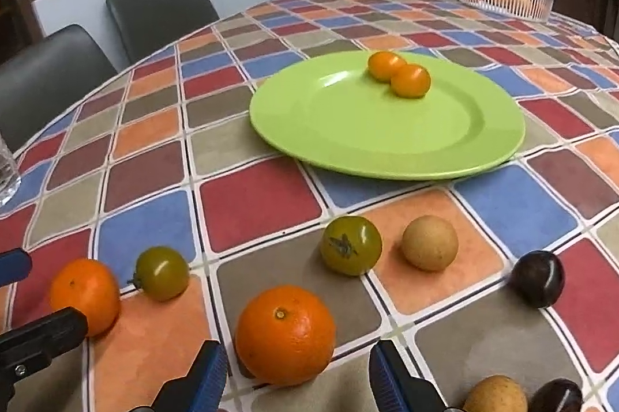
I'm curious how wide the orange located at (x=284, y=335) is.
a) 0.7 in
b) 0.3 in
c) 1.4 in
c) 1.4 in

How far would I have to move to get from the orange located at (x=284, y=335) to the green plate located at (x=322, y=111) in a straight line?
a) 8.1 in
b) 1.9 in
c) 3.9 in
a) 8.1 in

